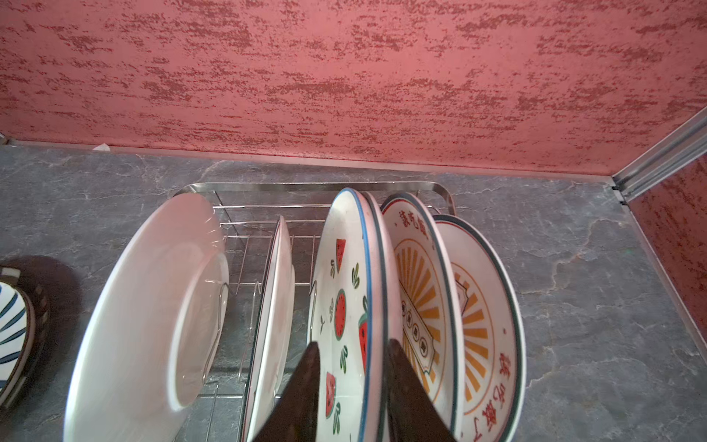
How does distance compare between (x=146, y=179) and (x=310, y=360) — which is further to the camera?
(x=146, y=179)

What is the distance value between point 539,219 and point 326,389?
380 mm

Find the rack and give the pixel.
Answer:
(306, 187)

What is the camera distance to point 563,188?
16.15 inches

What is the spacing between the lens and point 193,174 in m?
0.43

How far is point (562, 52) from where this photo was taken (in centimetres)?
29.1

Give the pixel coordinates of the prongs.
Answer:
(245, 260)

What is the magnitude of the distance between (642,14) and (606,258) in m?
0.28

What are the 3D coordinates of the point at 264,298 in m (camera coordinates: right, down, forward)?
(-0.053, 0.049, 0.155)

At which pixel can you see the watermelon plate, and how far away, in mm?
[341, 268], 236 mm

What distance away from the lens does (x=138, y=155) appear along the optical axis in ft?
1.49

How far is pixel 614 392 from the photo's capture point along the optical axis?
0.28m

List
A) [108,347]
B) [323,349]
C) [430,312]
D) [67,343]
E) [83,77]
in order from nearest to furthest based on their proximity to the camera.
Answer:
1. [108,347]
2. [430,312]
3. [323,349]
4. [67,343]
5. [83,77]

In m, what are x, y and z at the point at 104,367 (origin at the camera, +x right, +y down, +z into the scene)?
(-0.118, 0.069, 0.120)

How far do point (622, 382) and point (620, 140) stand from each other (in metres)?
0.33

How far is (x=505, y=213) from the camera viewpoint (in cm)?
38.9

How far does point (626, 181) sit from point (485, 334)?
1.600 feet

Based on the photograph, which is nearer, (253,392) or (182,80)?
(253,392)

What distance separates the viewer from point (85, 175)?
43.2 centimetres

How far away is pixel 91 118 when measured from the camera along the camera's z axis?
0.44 meters
